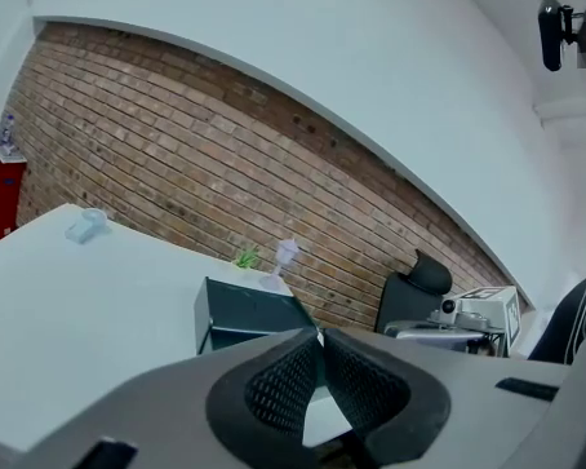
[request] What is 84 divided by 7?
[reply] 84 divided by 7 is 12.
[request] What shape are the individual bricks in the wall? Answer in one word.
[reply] Rectangular
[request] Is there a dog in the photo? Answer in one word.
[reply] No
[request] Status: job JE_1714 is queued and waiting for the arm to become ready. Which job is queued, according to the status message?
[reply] The queued job is JE_1714.
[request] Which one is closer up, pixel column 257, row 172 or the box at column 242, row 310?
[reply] box at column 242, row 310
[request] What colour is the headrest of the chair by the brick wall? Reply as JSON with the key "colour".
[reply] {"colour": "black"}
